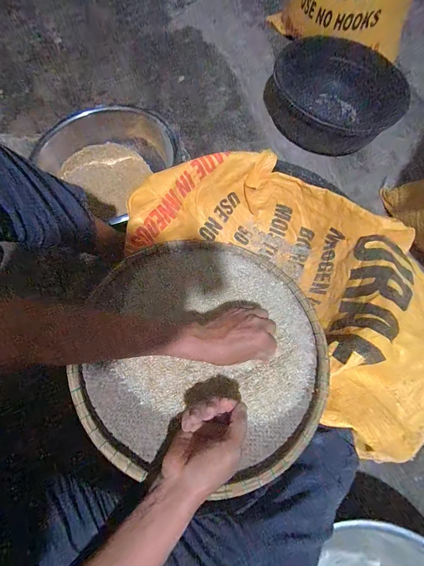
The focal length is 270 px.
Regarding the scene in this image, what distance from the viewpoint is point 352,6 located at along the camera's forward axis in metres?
0.849

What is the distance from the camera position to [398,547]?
0.443 meters

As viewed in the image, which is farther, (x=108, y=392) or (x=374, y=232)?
(x=374, y=232)

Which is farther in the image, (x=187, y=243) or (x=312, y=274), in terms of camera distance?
(x=312, y=274)

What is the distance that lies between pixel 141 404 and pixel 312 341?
289 mm

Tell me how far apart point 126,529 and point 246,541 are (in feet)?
0.438

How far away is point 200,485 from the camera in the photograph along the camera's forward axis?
28.1 cm

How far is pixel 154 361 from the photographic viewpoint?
0.426 metres

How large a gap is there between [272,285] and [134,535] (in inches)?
15.44

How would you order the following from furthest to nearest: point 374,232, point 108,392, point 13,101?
point 13,101
point 374,232
point 108,392

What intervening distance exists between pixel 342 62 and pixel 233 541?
1.172m

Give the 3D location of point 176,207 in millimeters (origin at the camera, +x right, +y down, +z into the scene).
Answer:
(-78, -164, 598)

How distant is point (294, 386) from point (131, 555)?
27.8 cm

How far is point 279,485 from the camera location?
0.351m

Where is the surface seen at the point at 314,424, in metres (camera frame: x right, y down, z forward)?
(0.142, 0.196, 0.380)

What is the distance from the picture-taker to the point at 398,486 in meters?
0.528

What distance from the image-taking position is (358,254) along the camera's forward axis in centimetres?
54.5

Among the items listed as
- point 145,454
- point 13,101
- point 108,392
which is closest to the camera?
point 145,454

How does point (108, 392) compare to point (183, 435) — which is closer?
point (183, 435)

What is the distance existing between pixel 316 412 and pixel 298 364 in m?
0.073

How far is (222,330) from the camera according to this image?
36.6cm

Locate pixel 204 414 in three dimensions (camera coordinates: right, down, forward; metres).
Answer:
(-0.010, 0.161, 0.337)

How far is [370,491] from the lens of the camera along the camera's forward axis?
20.54 inches
